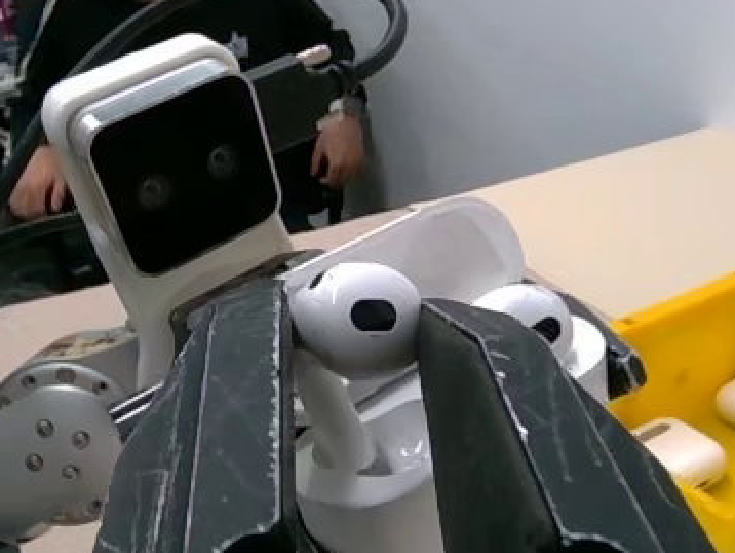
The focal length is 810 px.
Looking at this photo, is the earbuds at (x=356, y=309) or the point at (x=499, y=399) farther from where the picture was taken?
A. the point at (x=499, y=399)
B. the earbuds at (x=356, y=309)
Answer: B
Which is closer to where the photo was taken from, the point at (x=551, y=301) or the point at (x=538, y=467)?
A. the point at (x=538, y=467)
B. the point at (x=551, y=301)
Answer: A
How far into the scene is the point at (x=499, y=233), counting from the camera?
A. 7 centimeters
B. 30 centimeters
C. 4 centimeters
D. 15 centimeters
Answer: D
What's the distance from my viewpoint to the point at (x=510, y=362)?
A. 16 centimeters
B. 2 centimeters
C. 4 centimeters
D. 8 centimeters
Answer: D
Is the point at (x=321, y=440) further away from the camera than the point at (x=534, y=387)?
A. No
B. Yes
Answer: B
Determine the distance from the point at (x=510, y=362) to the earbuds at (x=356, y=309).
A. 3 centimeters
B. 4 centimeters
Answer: A
